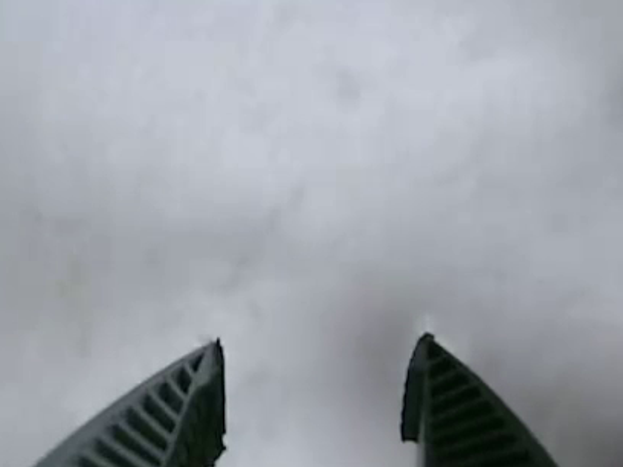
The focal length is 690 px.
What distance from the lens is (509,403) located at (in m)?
0.175

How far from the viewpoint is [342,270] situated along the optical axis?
17.4 cm

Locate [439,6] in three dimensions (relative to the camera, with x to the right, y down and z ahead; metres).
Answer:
(0.032, -0.058, 0.181)

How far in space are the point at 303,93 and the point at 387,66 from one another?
2.2cm

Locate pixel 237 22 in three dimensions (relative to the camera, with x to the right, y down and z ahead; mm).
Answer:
(-19, -54, 176)

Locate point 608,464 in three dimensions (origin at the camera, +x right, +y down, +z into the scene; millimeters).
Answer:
(71, 56, 176)

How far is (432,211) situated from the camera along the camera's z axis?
0.178 m

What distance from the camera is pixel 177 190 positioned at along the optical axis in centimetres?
17.2

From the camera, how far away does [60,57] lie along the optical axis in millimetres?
171

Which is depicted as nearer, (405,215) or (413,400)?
(413,400)

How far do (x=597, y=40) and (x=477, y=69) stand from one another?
0.032m

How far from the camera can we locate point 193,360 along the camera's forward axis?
0.120 m

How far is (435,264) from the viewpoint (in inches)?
6.95

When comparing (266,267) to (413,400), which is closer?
(413,400)

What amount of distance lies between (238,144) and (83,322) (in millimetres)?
59

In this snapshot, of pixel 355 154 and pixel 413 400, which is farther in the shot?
pixel 355 154

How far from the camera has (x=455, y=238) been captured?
178mm

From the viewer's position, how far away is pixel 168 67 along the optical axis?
17.4 centimetres

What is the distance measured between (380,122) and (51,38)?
0.086 metres

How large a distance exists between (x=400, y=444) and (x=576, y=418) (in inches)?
1.69

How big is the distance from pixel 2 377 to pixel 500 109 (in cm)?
14.1
